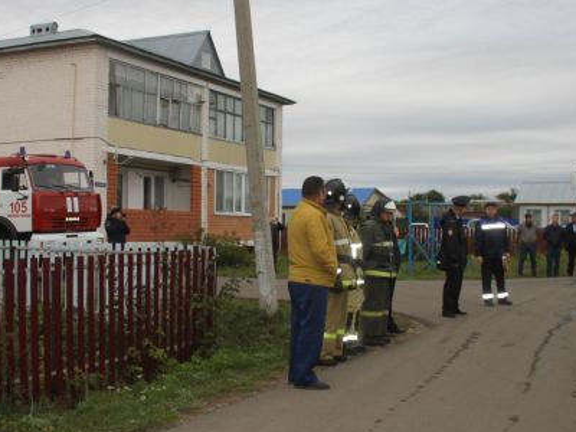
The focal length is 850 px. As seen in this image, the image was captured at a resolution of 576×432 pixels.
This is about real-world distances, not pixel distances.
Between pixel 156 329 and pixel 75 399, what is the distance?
1435 millimetres

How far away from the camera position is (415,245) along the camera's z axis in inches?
965

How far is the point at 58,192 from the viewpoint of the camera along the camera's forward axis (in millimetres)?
18442

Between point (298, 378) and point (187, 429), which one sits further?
point (298, 378)

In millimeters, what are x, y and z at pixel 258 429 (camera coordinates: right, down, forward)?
(-223, 1616, 6384)

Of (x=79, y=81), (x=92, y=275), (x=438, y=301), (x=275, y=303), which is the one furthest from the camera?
(x=79, y=81)

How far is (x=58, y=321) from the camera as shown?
7.34 m

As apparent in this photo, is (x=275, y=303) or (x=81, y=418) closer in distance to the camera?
(x=81, y=418)

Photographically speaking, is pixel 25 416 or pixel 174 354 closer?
pixel 25 416

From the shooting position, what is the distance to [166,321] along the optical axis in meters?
8.98

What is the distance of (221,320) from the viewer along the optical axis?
983cm

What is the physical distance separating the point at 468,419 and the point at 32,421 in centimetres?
336

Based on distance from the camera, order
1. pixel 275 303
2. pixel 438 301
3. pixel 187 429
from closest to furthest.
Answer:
pixel 187 429
pixel 275 303
pixel 438 301

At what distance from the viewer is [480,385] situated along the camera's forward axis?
7.99 metres

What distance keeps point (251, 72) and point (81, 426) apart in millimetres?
6580

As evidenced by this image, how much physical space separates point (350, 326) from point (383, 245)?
137 cm

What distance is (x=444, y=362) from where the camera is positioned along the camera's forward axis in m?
9.23

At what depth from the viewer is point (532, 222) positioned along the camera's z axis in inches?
867

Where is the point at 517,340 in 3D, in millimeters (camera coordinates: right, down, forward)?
(2889, 1570, 10737)

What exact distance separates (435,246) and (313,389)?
17.4 m

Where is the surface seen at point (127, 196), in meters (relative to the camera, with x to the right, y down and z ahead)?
(-5.39, -0.65, 28.51)

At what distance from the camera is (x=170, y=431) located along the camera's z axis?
6.41 meters

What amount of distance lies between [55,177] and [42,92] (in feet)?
25.3
